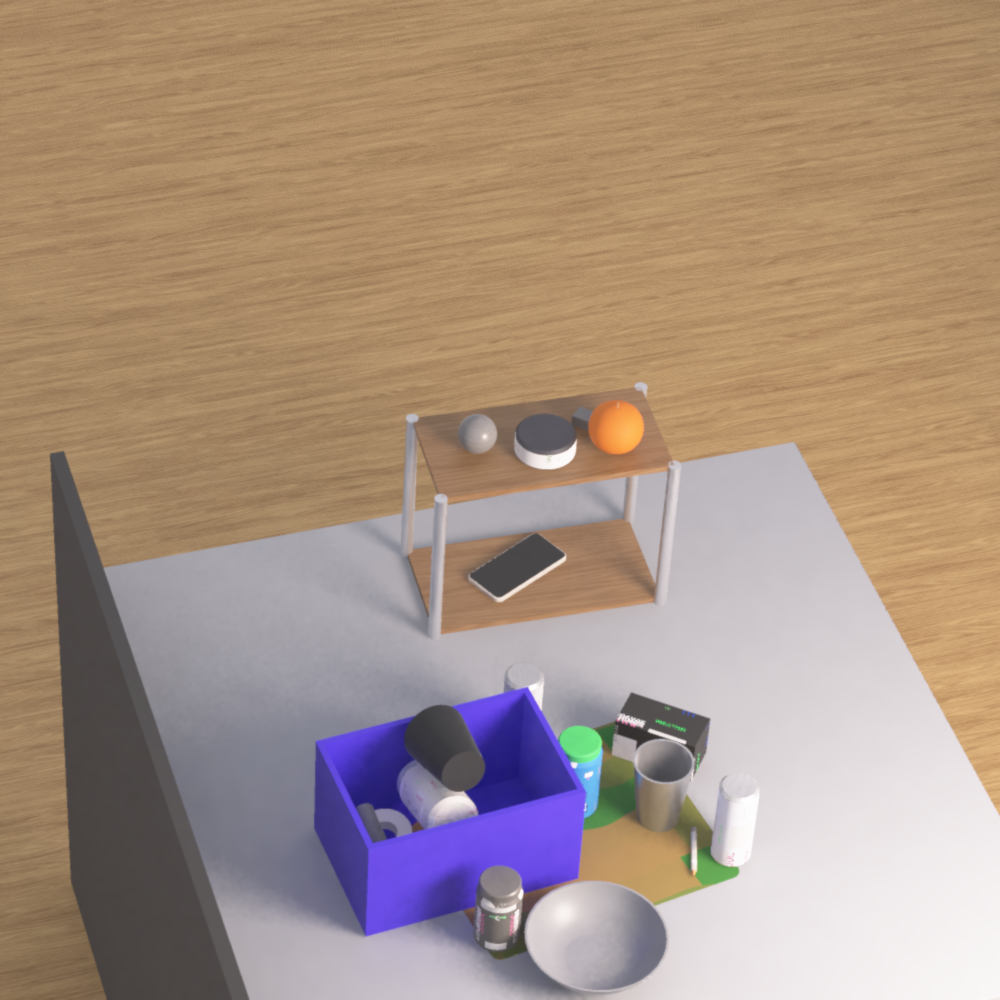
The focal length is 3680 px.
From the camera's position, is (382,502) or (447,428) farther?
(382,502)

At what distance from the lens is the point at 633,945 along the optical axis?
4790mm

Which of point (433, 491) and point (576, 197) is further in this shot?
point (576, 197)

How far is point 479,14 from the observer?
7444mm

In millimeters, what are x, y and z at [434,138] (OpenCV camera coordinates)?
(-127, -701, 7138)

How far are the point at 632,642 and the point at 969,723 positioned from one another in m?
1.046

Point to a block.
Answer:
[581,418]

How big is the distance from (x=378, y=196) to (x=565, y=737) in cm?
231.0

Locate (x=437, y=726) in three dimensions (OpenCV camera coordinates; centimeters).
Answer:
(-8.1, 29.5, 479.2)

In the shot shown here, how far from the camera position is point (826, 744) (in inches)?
200.04

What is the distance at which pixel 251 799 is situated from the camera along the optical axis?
4.956 m

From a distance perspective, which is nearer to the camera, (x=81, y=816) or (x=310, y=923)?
(x=310, y=923)

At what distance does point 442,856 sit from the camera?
15.546 ft

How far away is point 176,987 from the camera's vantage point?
4.838 metres

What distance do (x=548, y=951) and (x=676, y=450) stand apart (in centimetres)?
188.4

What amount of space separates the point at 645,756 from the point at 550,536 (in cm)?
52.4

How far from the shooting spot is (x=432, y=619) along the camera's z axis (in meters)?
5.166

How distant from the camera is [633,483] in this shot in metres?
5.322
